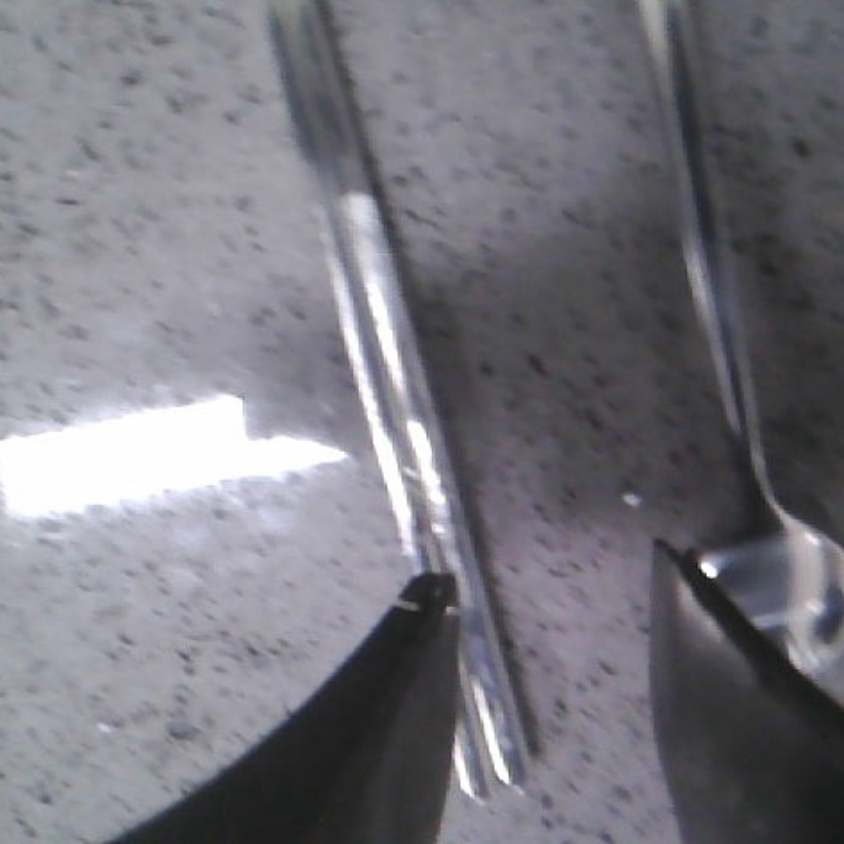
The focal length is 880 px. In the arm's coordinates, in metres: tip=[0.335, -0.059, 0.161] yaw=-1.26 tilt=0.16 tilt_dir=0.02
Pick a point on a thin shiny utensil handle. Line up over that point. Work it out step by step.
Thin shiny utensil handle: pixel (379, 334)
Where the gripper would land: (549, 508)
Offset right in the picture ≈ -0.029 m
Offset up in the picture ≈ 0.034 m
Picture right, in the arm's axes = (cos(yaw), sin(yaw)) = (cos(-1.26), sin(-1.26)) = (0.306, -0.952)
Picture up, in the arm's axes = (-sin(yaw), cos(yaw)) = (0.952, 0.306)
Move = offset right * picture right + offset up * picture up = -0.029 * (0.306, -0.952) + 0.034 * (0.952, 0.306) = (0.023, 0.038) m
Target = tip + move = (0.335, -0.059) + (0.023, 0.038) = (0.358, -0.021) m
Distance to move = sqrt(0.023^2 + 0.038^2) = 0.044 m
Lined up before moving (within 0.02 m)? 0.044 >= 0.02, so no
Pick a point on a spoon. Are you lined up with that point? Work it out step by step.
Spoon: pixel (787, 575)
Where the gripper would land: (549, 508)
Offset right in the picture ≈ 0.044 m
Offset up in the picture ≈ -0.013 m
Picture right, in the arm's axes = (cos(yaw), sin(yaw)) = (cos(-1.26), sin(-1.26)) = (0.306, -0.952)
Picture up, in the arm's axes = (-sin(yaw), cos(yaw)) = (0.952, 0.306)
Move = offset right * picture right + offset up * picture up = 0.044 * (0.306, -0.952) + (-0.013) * (0.952, 0.306) = (0.001, -0.046) m
Target = tip + move = (0.335, -0.059) + (0.001, -0.046) = (0.336, -0.105) m
Distance to move = sqrt(0.001^2 + (-0.046)^2) = 0.046 m
Lined up (within 0.02 m)? 0.046 >= 0.02, so no
